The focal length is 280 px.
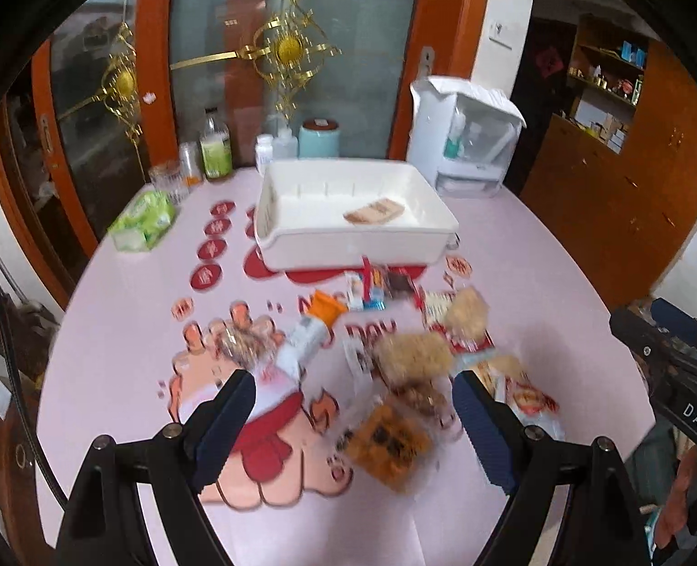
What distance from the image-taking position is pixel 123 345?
0.30m

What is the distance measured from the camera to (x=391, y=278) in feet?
1.34

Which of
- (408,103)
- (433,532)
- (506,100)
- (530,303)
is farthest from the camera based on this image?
(408,103)

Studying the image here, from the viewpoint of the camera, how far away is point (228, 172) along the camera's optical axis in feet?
2.01

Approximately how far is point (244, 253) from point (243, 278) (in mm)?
59

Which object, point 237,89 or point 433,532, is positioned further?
point 237,89

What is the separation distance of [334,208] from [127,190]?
69.6 centimetres

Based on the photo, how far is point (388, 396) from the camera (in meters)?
0.28

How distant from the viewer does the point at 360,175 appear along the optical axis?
0.57 metres

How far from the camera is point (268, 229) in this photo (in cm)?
46.6

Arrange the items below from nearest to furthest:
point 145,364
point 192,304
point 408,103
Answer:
point 145,364 < point 192,304 < point 408,103

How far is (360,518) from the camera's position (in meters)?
0.21

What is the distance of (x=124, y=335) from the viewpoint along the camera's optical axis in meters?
0.31

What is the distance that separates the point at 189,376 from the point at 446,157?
648 mm

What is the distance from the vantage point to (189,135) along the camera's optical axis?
587 millimetres

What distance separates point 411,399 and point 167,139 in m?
0.79

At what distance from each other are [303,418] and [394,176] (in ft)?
1.68

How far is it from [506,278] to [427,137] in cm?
37.1

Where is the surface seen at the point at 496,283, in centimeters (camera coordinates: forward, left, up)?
(46.8, -27.2, 0.3)

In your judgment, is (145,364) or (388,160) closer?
(145,364)

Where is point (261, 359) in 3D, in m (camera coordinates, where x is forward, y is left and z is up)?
(0.309, 0.102, -0.089)

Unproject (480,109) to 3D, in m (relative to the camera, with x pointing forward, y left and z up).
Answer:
(0.514, -0.306, 0.412)

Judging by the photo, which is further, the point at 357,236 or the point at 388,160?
the point at 388,160
